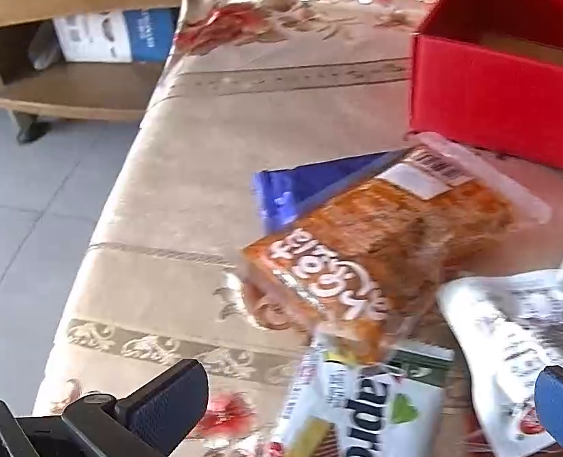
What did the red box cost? Can't tell from the photo.
In this image, is the green-and-white wafer pack near x=350, y=447 over 8 cm away from the camera? Answer in JSON. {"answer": true}
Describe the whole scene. Several packaged items lie in a loose pile on a table covered with a beige patterned cloth, next to a red box. Black gripper jaws with blue pads reach in from the bottom of the view. To the left there is a grey tiled floor and a wooden piece of furniture with a shelf.
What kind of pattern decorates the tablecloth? It has red flowers and bands of scrolling decoration on a beige background.
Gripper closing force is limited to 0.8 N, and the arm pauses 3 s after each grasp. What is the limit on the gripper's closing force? 0.8 N
